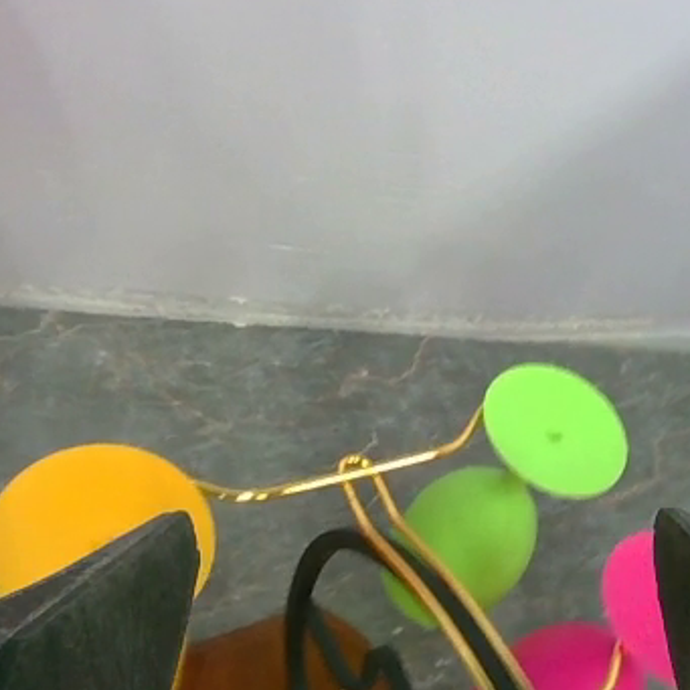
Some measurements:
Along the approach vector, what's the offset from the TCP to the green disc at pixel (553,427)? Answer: The green disc at pixel (553,427): 16.3 centimeters.
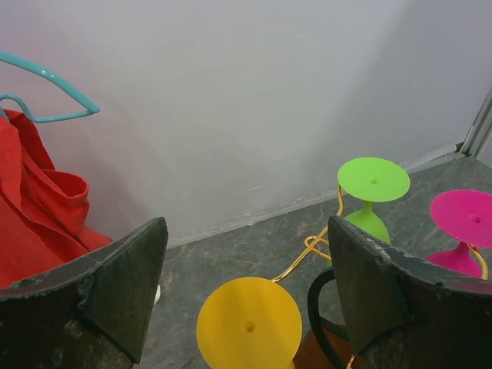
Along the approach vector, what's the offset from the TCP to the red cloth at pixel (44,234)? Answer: The red cloth at pixel (44,234): 8.0 centimeters.
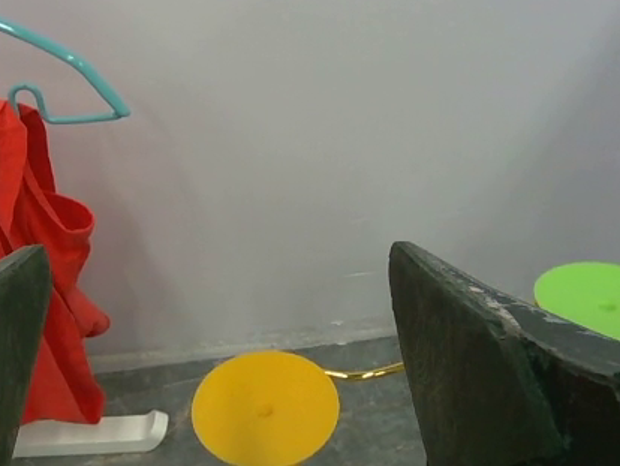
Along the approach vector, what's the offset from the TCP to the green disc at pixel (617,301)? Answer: The green disc at pixel (617,301): 7.8 centimeters.
